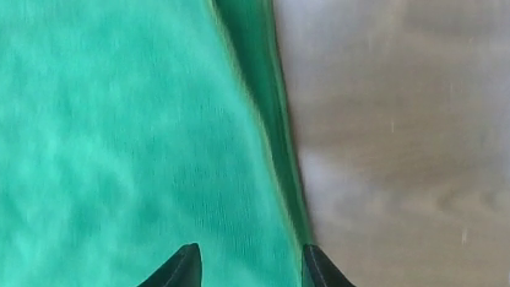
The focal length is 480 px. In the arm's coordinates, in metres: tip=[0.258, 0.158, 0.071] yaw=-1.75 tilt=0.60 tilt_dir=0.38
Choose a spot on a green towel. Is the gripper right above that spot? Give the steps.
Green towel: pixel (82, 120)
Spot straight below the gripper: (297, 198)
Error right in the picture: about -0.096 m
Error up in the picture: about 0.026 m
Picture right, in the arm's axes = (cos(yaw), sin(yaw)) = (cos(-1.75), sin(-1.75)) = (-0.178, -0.984)
Picture up, in the arm's axes = (-sin(yaw), cos(yaw)) = (0.984, -0.178)
Move = error right * picture right + error up * picture up = -0.096 * (-0.178, -0.984) + 0.026 * (0.984, -0.178) = (0.043, 0.090) m
Goal = tip + move = (0.258, 0.158) + (0.043, 0.090) = (0.301, 0.248) m
Length of the move = sqrt(0.043^2 + 0.090^2) = 0.100 m
Lined up (within 0.02 m)? 0.100 >= 0.02, so no
